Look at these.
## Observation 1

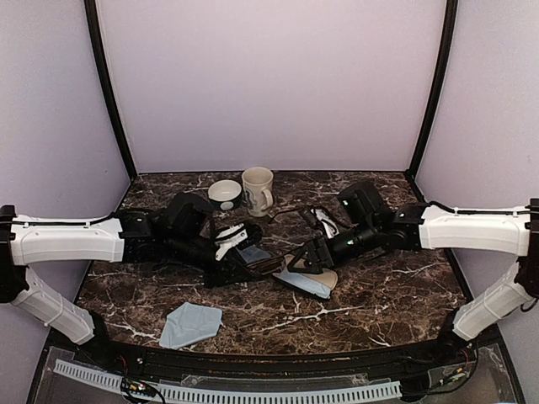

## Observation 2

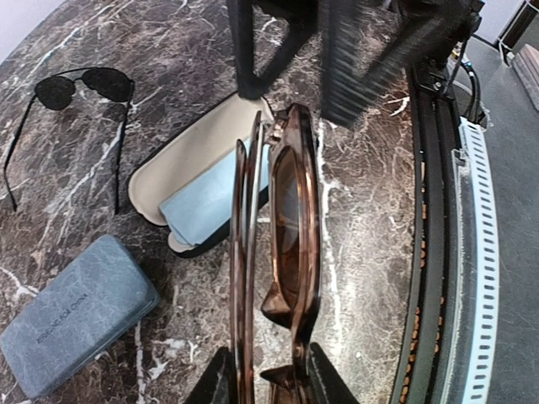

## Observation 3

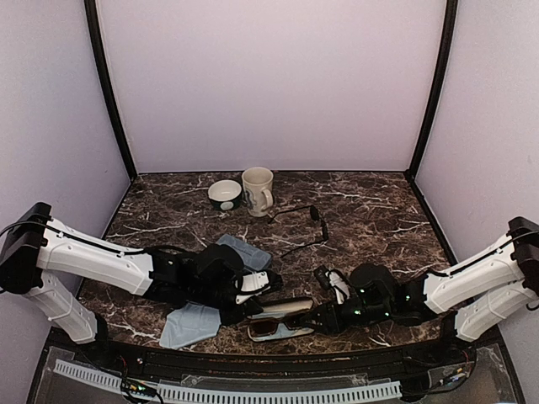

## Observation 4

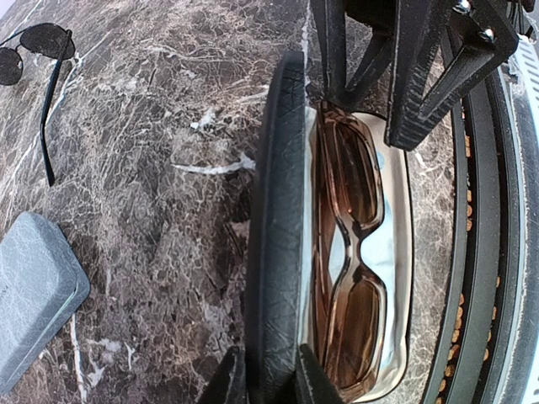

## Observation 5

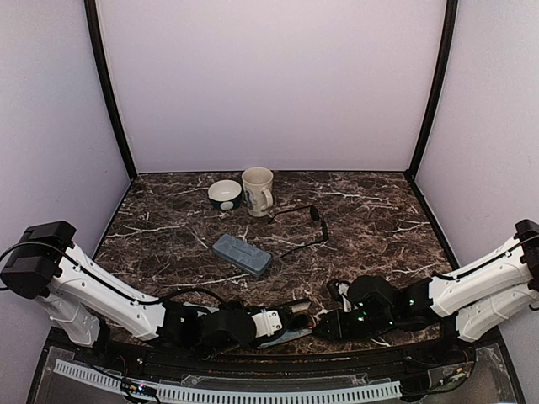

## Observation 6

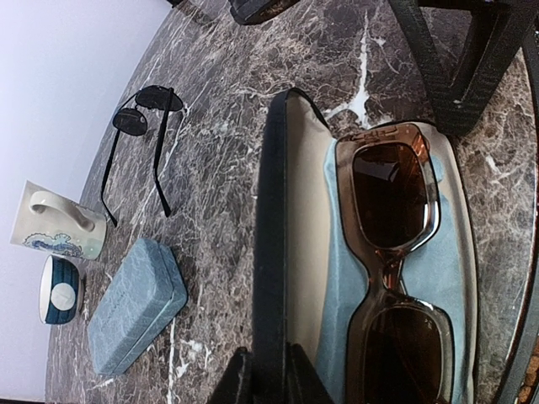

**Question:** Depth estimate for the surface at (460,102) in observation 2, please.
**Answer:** approximately 35.4 centimetres

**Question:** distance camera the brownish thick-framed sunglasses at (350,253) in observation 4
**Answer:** approximately 12.8 centimetres

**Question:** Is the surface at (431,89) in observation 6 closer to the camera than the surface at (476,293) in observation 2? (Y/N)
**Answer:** Y

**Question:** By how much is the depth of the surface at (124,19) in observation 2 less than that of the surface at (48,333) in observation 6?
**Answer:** 13.1 centimetres

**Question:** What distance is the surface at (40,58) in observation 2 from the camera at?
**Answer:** approximately 34.4 centimetres

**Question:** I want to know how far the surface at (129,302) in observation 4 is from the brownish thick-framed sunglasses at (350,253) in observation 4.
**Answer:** approximately 13.2 centimetres

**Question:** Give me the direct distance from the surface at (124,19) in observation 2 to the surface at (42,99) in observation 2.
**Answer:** approximately 21.9 centimetres

